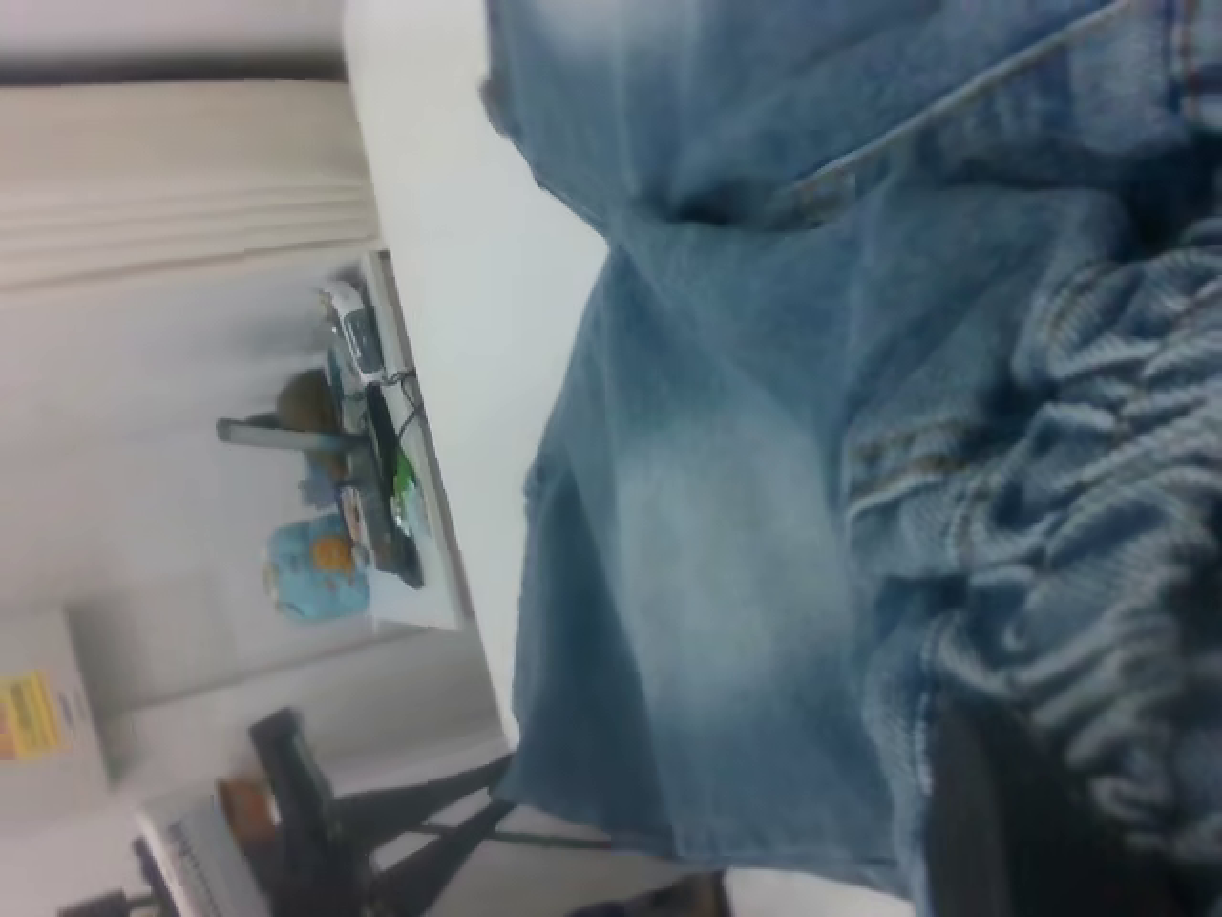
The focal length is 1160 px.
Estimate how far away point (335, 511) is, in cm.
274.7
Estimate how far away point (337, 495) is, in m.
2.63
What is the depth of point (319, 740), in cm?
309.7
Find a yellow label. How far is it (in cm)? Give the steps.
Position in the image: (31, 734)
Endpoints: (33, 673), (33, 757)
Span in the image = 757 - 673 = 84 px
Physical span ≈ 19.9 cm
Distance = focal length · physical span / span in the image = 1160 · 19.9 / 84 = 274.8 cm
